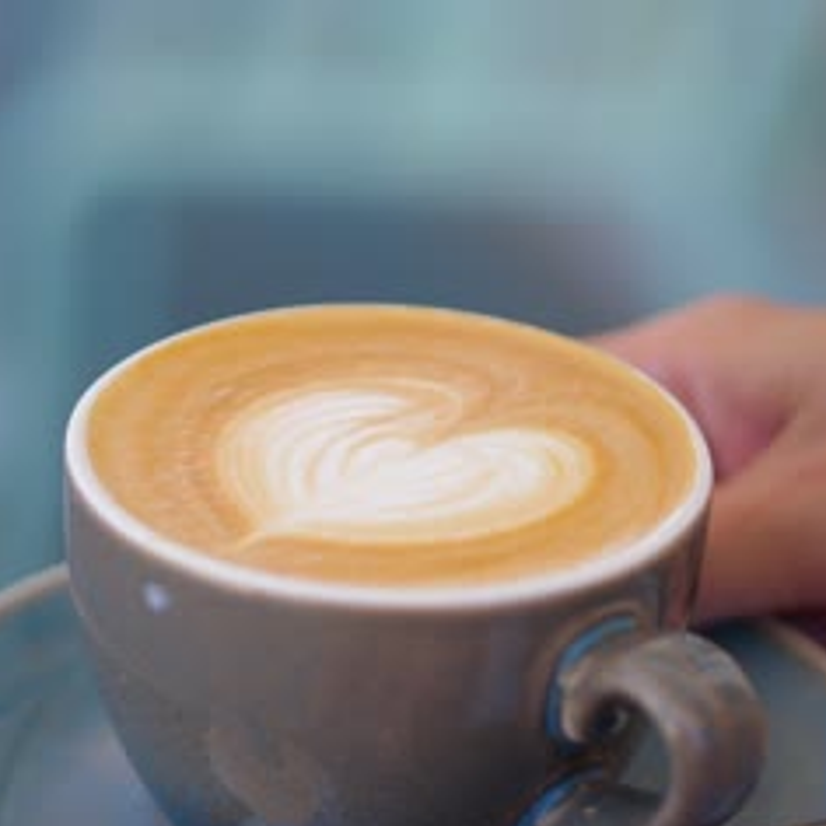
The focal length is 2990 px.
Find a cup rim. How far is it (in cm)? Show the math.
Pixel: (365, 589)
Endpoints: (71, 484), (701, 519)
Size in the image = √((701 − 71)² + (519 − 484)²) = 631 px
Physical size ≈ 9.5 cm
Depth = focal length × physical size / size in the image = 2990 × 9.5 / 631 = 45.0 cm
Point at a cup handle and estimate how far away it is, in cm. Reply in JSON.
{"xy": [687, 743], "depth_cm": 42.1}
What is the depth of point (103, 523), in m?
0.446
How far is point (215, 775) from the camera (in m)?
0.454
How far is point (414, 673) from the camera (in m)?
0.433
